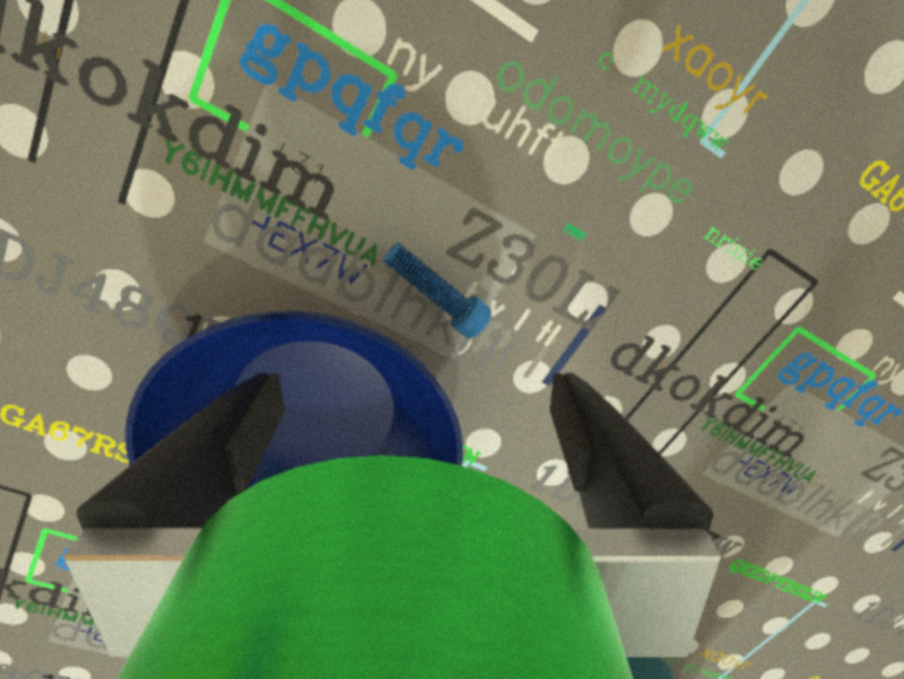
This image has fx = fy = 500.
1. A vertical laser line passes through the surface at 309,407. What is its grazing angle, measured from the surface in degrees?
90 deg
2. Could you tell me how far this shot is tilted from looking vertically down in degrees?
28 deg
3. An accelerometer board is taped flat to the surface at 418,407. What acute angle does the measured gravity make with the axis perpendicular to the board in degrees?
45 deg
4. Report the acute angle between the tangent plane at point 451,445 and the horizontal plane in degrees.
66 deg
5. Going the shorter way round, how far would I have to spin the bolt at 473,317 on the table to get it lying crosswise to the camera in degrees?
43 deg
